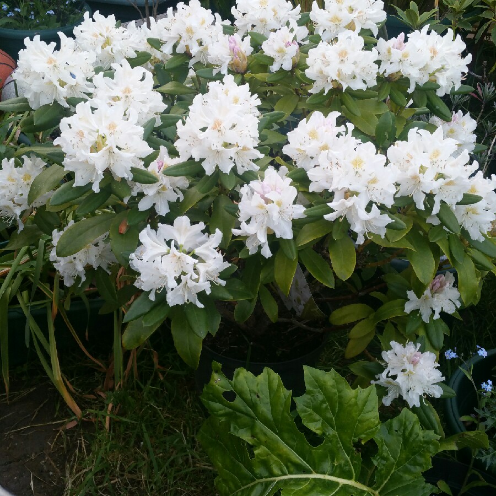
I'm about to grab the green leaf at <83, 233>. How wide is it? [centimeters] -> 4.2 cm
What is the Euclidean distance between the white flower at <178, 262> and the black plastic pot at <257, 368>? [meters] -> 0.471 m
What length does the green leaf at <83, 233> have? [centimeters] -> 11.8 cm
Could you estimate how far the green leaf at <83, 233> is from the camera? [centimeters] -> 153.1 cm
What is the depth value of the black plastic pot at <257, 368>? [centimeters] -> 180.0 cm
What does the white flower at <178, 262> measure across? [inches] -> 6.2 in
